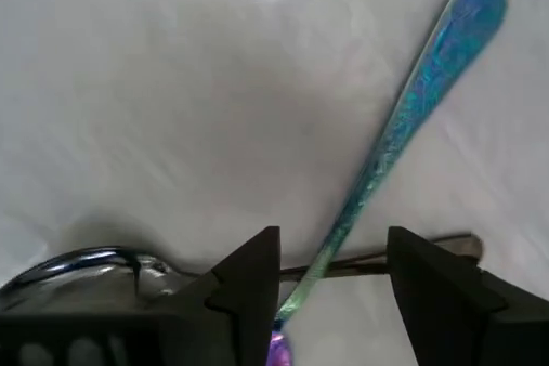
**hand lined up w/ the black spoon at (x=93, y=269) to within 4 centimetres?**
No.

